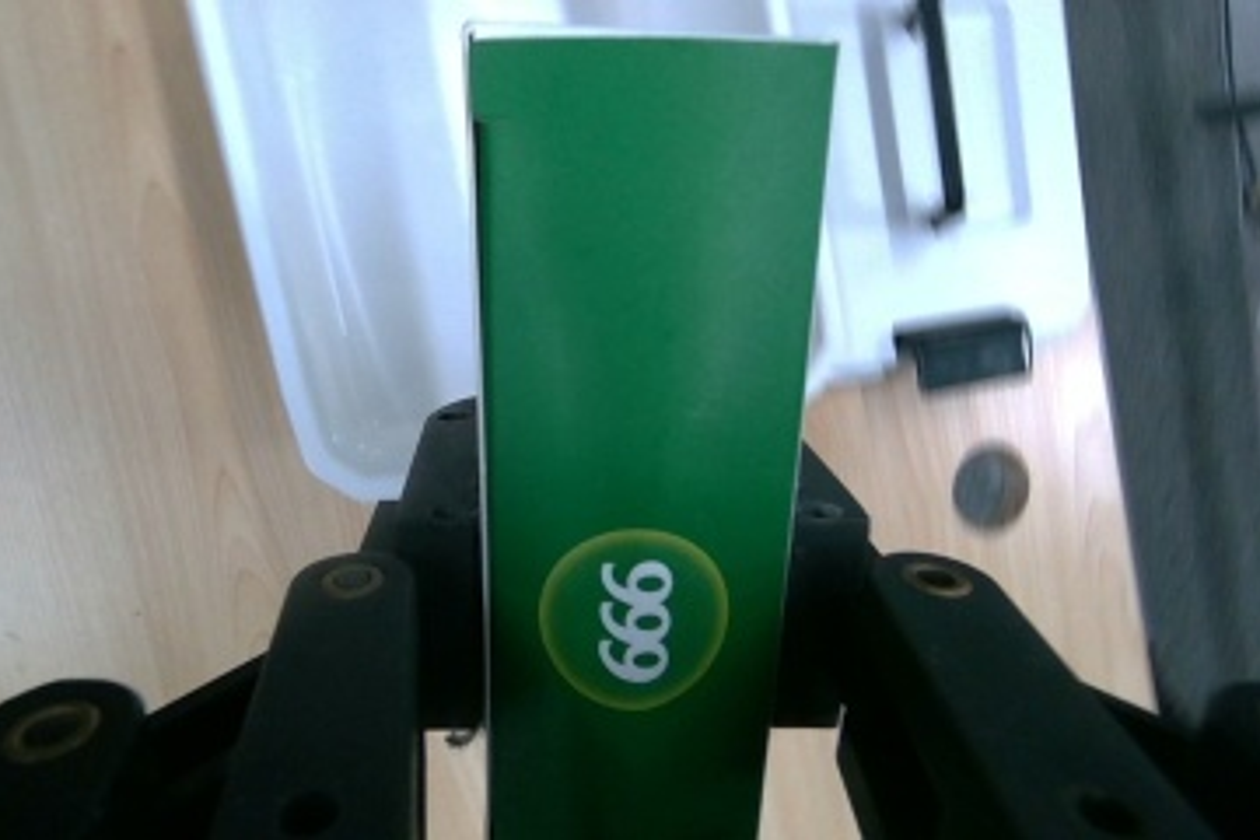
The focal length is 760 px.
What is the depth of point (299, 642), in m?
0.06
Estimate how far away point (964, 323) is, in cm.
36.9
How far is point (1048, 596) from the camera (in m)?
0.43
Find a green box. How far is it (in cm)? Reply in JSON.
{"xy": [649, 138], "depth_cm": 6.1}
